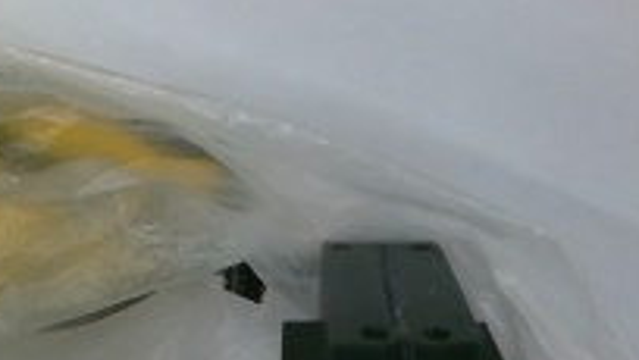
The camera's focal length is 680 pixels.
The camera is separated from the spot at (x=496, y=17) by 136 mm.
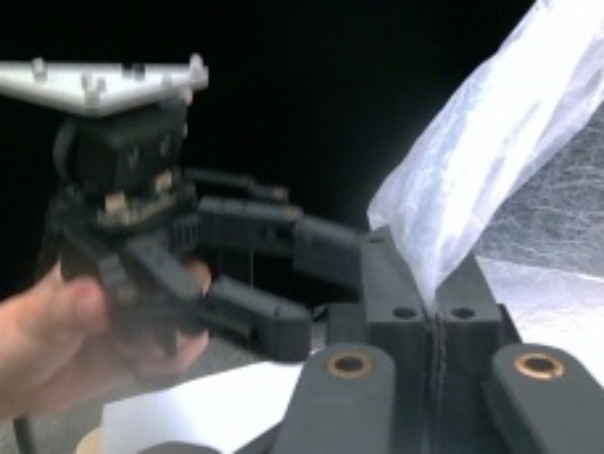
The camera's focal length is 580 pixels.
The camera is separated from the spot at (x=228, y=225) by 278 mm.
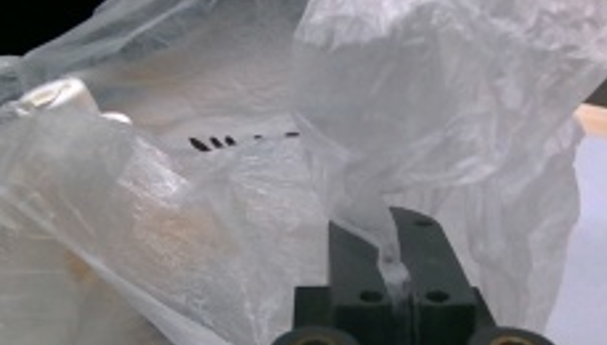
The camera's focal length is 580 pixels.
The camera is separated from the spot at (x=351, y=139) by 119 mm.
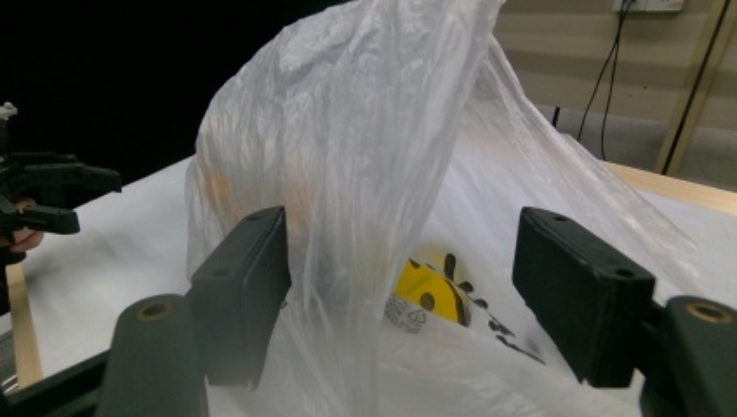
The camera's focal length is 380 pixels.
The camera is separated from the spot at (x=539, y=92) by 1475 mm.
